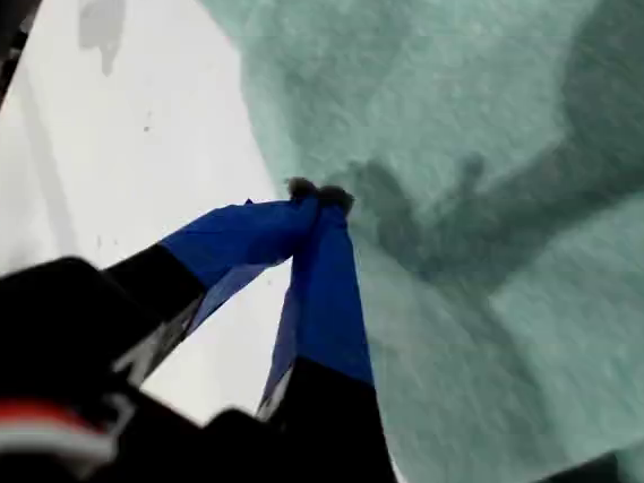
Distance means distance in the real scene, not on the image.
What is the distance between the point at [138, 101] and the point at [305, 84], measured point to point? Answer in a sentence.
It's about 12.9 cm.

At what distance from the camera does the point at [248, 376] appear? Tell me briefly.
Approximately 23.1 cm.

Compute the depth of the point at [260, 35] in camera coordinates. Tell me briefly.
Around 20.9 cm.

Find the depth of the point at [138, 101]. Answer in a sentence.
It's 28.8 cm away.

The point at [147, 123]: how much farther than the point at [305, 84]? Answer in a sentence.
I'd say 8.5 cm.

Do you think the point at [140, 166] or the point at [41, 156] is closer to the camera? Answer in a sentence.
The nearer one is the point at [140, 166].

